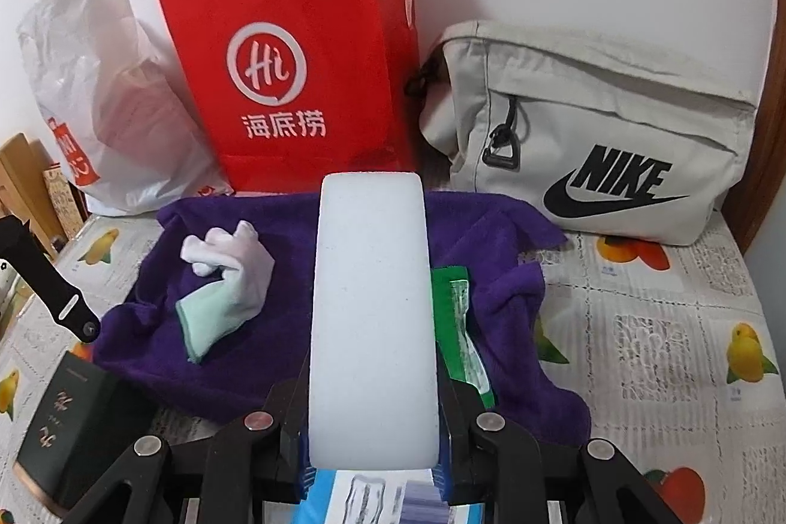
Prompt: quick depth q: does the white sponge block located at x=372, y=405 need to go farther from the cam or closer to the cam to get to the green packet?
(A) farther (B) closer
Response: A

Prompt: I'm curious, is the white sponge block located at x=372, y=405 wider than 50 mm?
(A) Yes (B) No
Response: B

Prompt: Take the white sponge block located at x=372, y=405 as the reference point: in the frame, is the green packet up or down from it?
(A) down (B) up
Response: B

